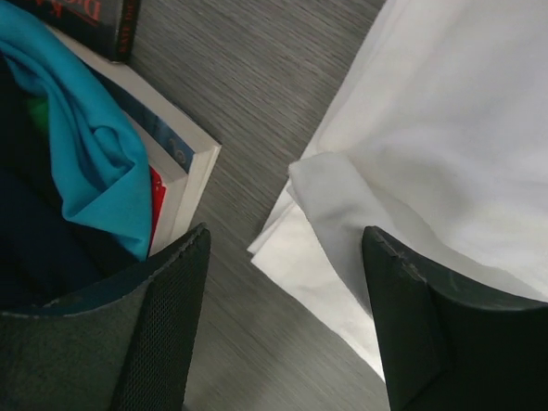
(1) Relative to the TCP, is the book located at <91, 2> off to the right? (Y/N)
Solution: N
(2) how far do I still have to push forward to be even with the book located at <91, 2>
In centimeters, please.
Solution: About 15.2 cm along the axis.
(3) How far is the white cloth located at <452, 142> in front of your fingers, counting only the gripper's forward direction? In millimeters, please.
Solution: Looks like 36 mm.
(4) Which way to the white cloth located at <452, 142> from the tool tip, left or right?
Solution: Right.
